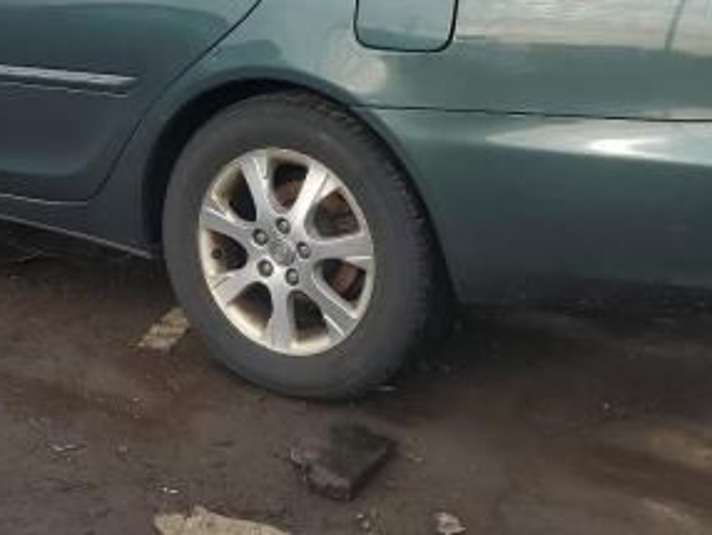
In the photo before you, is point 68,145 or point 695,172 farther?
point 68,145

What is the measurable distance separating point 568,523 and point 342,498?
460mm

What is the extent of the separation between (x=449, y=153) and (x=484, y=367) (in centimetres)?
85

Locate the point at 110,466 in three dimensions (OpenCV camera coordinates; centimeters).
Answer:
(-54, 44, 287)

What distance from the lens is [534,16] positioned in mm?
2642

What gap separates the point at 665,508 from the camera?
109 inches

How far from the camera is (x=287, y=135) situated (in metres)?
2.97

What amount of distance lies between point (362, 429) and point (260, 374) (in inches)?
12.3

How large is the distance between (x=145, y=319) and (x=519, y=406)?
44.1 inches

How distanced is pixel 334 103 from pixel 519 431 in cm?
88

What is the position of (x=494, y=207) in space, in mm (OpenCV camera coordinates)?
(290, -127, 2776)

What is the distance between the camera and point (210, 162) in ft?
10.2

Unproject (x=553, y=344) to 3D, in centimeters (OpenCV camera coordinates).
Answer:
(53, 21, 360)

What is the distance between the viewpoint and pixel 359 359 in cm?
305

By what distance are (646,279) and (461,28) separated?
0.64 metres

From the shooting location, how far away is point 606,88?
2.61m

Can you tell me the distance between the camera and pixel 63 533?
259 centimetres

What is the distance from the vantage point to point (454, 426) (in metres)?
3.11

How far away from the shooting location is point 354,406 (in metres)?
3.19

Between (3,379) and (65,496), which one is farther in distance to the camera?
(3,379)
